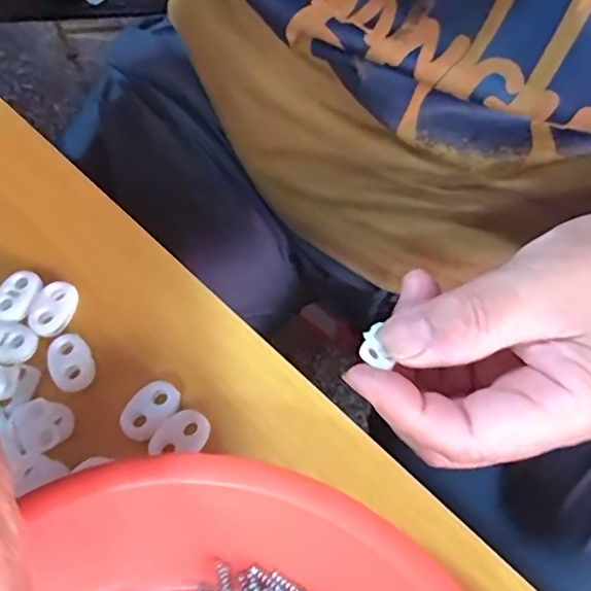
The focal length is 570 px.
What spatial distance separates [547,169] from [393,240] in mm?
77

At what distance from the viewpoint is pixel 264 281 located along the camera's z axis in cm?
33.6

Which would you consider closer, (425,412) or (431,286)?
(425,412)

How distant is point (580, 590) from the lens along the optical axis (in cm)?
23.4

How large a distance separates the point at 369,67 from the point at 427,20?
0.03m

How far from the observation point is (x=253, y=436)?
20.1 centimetres

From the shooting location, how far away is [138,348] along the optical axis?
0.21 m

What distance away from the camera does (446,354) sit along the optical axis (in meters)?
0.18

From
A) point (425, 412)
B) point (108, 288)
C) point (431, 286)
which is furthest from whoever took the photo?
point (108, 288)

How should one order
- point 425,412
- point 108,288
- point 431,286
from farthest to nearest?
point 108,288, point 431,286, point 425,412

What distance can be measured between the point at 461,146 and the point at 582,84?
0.05 metres

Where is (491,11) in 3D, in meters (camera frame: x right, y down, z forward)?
(0.071, -0.102, 0.207)

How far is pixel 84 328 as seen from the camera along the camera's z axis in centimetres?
22.0

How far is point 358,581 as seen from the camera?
0.551ft

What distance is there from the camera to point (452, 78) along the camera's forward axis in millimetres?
215

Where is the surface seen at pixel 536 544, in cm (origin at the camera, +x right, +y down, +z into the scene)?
(10.1, 10.4, 24.0)

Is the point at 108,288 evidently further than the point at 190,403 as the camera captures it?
Yes

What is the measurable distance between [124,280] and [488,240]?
0.543ft

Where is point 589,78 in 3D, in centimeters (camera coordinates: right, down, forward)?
(9.9, -7.3, 19.3)

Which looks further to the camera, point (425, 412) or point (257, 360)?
point (257, 360)

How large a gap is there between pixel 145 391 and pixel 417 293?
0.10 meters

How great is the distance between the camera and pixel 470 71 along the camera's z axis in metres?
0.21
